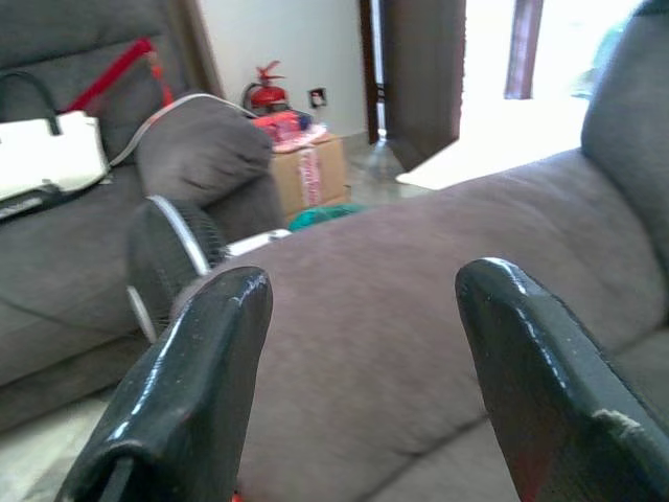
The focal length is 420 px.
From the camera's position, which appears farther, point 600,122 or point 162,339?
point 600,122

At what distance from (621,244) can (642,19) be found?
29.0 cm

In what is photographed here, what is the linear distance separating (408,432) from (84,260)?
0.729m

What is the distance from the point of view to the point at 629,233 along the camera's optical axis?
498 mm

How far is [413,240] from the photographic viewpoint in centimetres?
45.8

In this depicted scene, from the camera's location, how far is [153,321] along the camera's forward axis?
65.7 cm

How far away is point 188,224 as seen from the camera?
0.610 m

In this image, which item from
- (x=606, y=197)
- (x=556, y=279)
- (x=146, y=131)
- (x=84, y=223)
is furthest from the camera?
(x=146, y=131)

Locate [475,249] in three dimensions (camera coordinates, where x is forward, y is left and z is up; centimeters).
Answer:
(45.4, -15.2, -0.5)

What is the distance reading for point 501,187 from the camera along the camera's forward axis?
0.545 metres

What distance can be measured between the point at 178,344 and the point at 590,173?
2.052ft

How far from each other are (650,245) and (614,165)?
113 millimetres

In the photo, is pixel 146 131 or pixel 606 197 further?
pixel 146 131

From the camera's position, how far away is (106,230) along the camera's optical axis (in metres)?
0.861

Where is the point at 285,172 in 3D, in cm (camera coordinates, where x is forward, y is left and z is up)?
(112.6, 12.6, 19.4)

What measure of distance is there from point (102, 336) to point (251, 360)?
927 millimetres

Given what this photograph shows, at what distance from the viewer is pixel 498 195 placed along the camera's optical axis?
52.7 centimetres

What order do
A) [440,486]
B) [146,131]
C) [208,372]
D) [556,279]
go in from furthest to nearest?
[146,131], [556,279], [440,486], [208,372]

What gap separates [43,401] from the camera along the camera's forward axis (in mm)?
901

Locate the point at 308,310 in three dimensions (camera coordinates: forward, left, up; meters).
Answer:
(0.394, 0.023, -0.060)

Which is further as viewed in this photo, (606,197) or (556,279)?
(606,197)

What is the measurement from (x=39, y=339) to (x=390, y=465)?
762mm

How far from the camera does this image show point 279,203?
95.9cm
